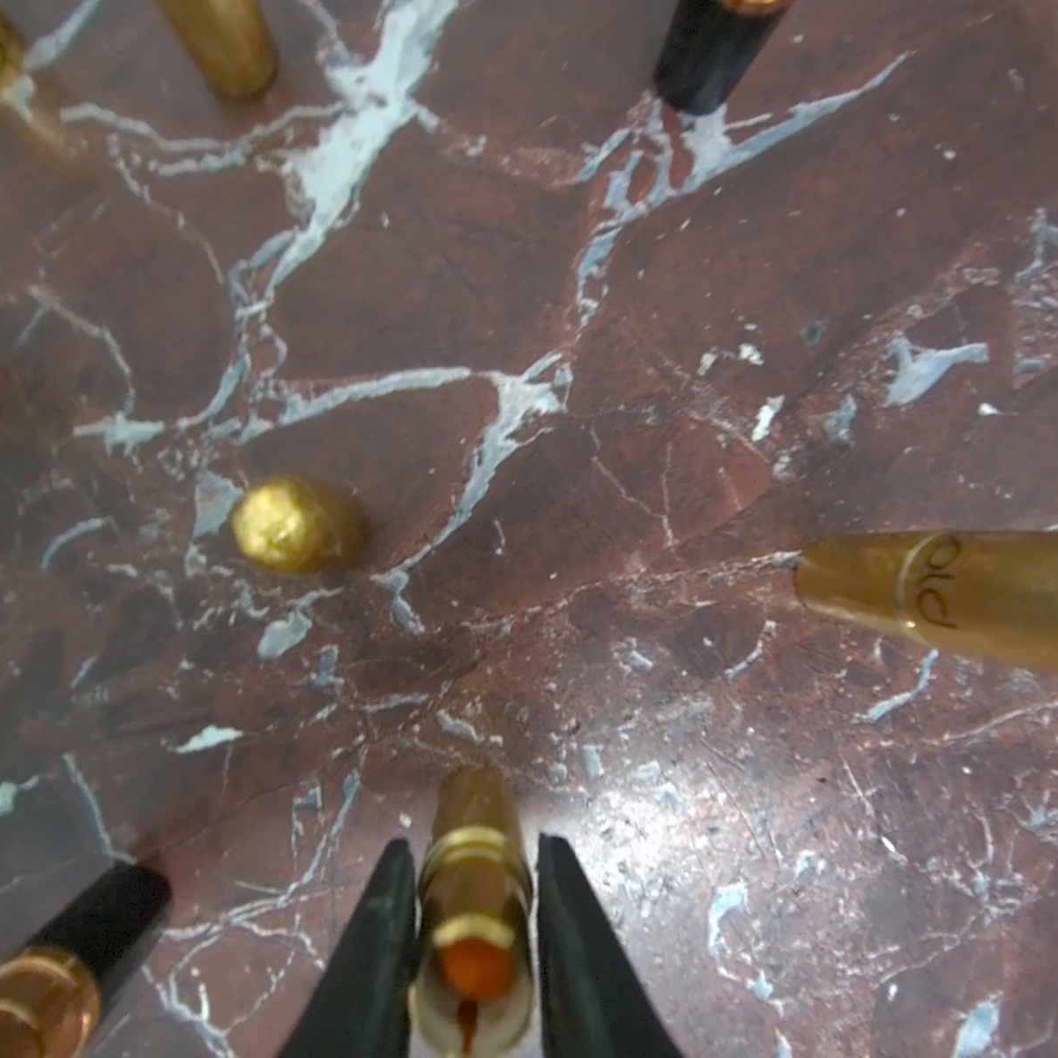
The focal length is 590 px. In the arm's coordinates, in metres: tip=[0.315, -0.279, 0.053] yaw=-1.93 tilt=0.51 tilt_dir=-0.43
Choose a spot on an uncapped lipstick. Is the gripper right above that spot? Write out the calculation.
Uncapped lipstick: at (472, 916)
Where the gripper would land: (475, 862)
Offset right in the picture ~ -0.001 m
Offset up in the picture ~ 0.000 m
Picture right, in the arm's axes = (cos(yaw), sin(yaw)) = (cos(-1.93), sin(-1.93)) = (-0.352, -0.936)
Picture up, in the arm's axes = (-sin(yaw), cos(yaw)) = (0.936, -0.352)
Move = offset right * picture right + offset up * picture up = -0.001 * (-0.352, -0.936) + 0.000 * (0.936, -0.352) = (0.000, 0.001) m
New position = tip + move = (0.315, -0.279) + (0.000, 0.001) = (0.315, -0.278) m
Distance to move = sqrt(0.000**2 + 0.001**2) = 0.001 m
Lined up (within 0.02 m)? 0.001 < 0.02, so yes
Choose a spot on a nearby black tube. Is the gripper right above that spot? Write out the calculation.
Nearby black tube: at (107, 916)
Where the gripper would land: (475, 862)
Offset right in the picture ~ -0.071 m
Offset up in the picture ~ -0.020 m
Picture right, in the arm's axes = (cos(yaw), sin(yaw)) = (cos(-1.93), sin(-1.93)) = (-0.352, -0.936)
Picture up, in the arm's axes = (-sin(yaw), cos(yaw)) = (0.936, -0.352)
Move = offset right * picture right + offset up * picture up = -0.071 * (-0.352, -0.936) + (-0.020) * (0.936, -0.352) = (0.006, 0.073) m
New position = tip + move = (0.315, -0.279) + (0.006, 0.073) = (0.321, -0.206) m
Distance to move = sqrt(0.006**2 + 0.073**2) = 0.073 m
Lined up (within 0.02 m)? 0.073 >= 0.02, so no
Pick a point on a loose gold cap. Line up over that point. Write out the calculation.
Loose gold cap: at (295, 539)
Where the gripper would land: (475, 862)
Offset right in the picture ~ -0.030 m
Offset up in the picture ~ 0.049 m
Picture right, in the arm's axes = (cos(yaw), sin(yaw)) = (cos(-1.93), sin(-1.93)) = (-0.352, -0.936)
Picture up, in the arm's axes = (-sin(yaw), cos(yaw)) = (0.936, -0.352)
Move = offset right * picture right + offset up * picture up = -0.030 * (-0.352, -0.936) + 0.049 * (0.936, -0.352) = (0.056, 0.011) m
New position = tip + move = (0.315, -0.279) + (0.056, 0.011) = (0.371, -0.268) m
Distance to move = sqrt(0.056**2 + 0.011**2) = 0.057 m
Already lined up (within 0.02 m)? 0.057 >= 0.02, so no
